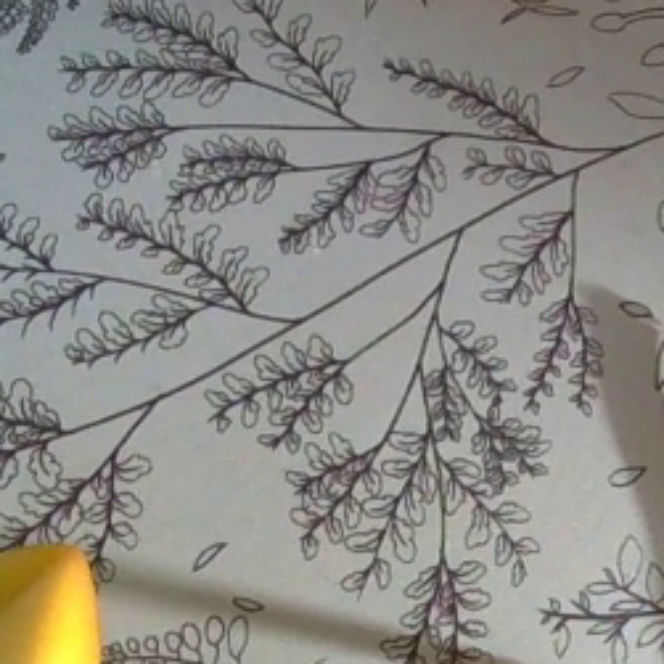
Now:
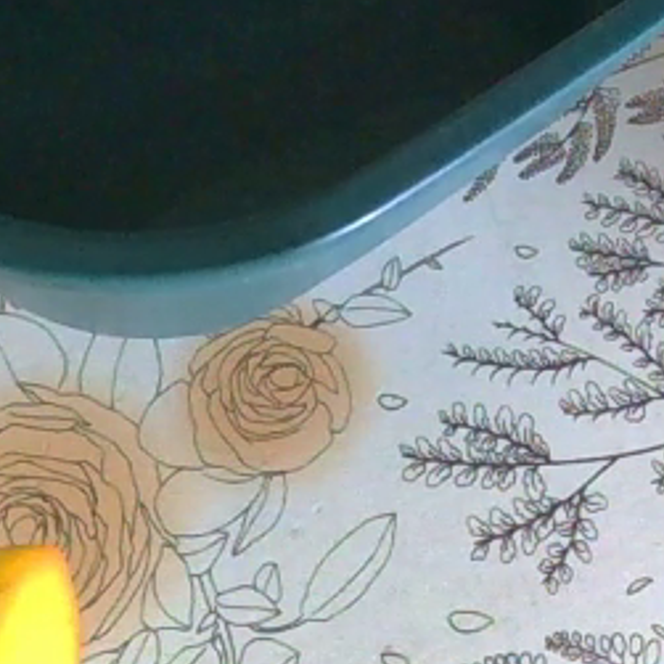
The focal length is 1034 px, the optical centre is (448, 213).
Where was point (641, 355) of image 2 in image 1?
[172, 258]
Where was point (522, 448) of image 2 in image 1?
[21, 426]
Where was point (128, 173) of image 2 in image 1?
out of view
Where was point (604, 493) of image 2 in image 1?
[144, 452]
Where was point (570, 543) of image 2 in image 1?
[106, 530]
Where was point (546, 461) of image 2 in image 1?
[57, 434]
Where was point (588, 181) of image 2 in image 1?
[64, 39]
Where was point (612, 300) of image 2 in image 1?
[120, 194]
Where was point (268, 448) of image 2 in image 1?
out of view
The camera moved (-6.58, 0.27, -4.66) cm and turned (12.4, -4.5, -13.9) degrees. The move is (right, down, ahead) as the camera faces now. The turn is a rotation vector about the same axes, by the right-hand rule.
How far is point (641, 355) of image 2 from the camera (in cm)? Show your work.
In image 1: (172, 258)
Lens distortion: small
Corrected for the turn = (172, 258) rotated by (-12.4, 4.5, 13.9) degrees = (221, 423)
Shift in x = 221 − 641 = -420 px
Pixels from centre = 221 − 448 = -227 px
Depth = (focal length × move right − pixels from centre × move ahead) / shift = (1034 × (-6.58) − (-227) × (-4.66)) / (-420) = (-6803.72 − 1057.82) / (-420) = -7861.54 / (-420) = 18.7 cm
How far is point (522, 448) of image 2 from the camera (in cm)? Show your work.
In image 1: (21, 426)
Lens distortion: small
Corrected for the turn = (21, 426) rotated by (-12.4, 4.5, 13.9) degrees = (24, 555)
Shift in x = 24 − 522 = -498 px
Pixels from centre = 24 − 448 = -424 px
Depth = (focal length × move right − pixels from centre × move ahead) / shift = (1034 × (-6.58) − (-424) × (-4.66)) / (-498) = (-6803.72 − 1975.84) / (-498) = -8779.56 / (-498) = 17.6 cm
